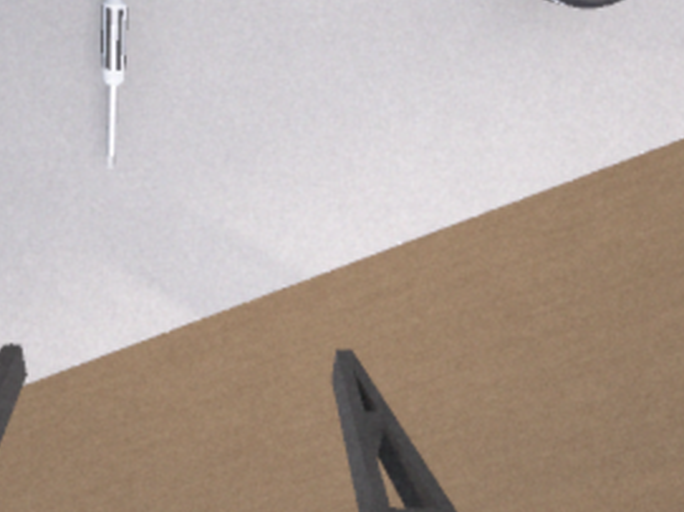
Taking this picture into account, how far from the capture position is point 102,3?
0.348 metres

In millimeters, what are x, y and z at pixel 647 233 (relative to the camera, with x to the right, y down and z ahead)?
(751, -56, 1730)

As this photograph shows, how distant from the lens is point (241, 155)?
414 millimetres

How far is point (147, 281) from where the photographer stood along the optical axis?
1.467 ft

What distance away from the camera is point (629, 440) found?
6.986 ft

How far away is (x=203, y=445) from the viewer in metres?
1.826

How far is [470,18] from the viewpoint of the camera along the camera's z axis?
40.3 cm

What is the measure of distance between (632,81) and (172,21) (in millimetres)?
305

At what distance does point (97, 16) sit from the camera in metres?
0.351

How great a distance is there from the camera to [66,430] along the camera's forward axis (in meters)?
1.699

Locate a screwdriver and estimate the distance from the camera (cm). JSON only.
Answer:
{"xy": [112, 64], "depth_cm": 35.3}

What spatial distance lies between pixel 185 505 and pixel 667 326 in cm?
154.9

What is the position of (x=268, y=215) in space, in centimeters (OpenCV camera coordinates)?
(-5.6, -3.0, 44.1)
